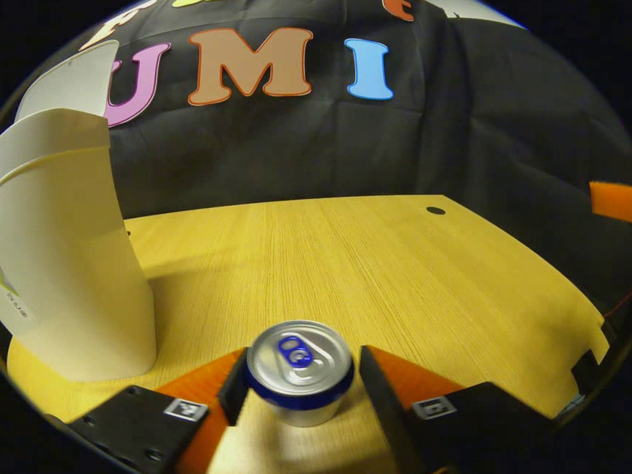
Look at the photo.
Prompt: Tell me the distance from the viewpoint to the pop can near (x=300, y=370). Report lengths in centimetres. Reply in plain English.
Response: The depth is 10.1 centimeters.

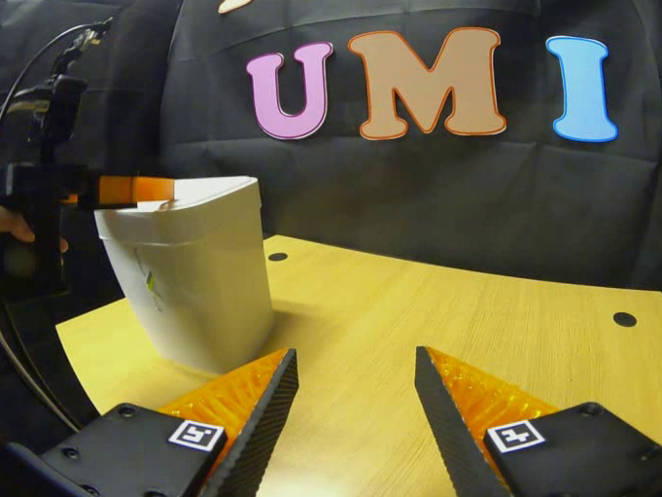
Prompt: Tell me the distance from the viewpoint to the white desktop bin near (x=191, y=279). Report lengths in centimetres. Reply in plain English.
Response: The depth is 33.5 centimeters.

